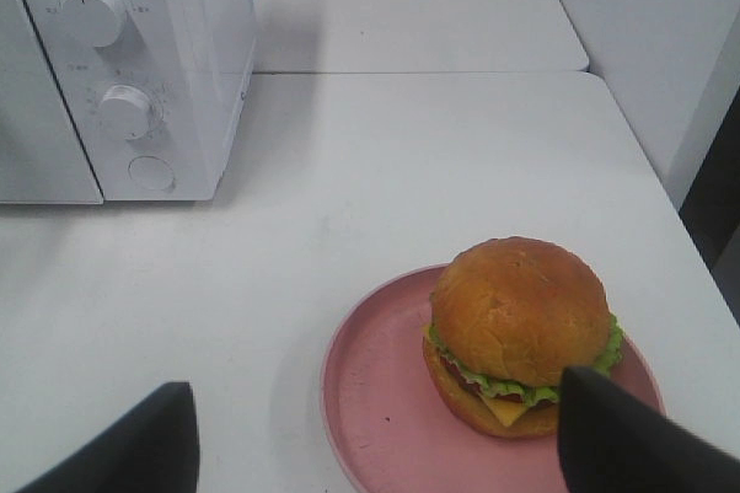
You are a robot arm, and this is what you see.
What's the lateral misalignment of the burger near 520,333 relative to the jaws?
Answer: 80 millimeters to the right to line up with the burger near 520,333.
How much further along its pointing direction must the tool tip go to reach the level of the burger near 520,333?
Answer: Roughly 200 millimeters ahead of the tips.
whats the distance gripper tips -> the pink plate near 382,439
Answer: Roughly 277 millimeters.
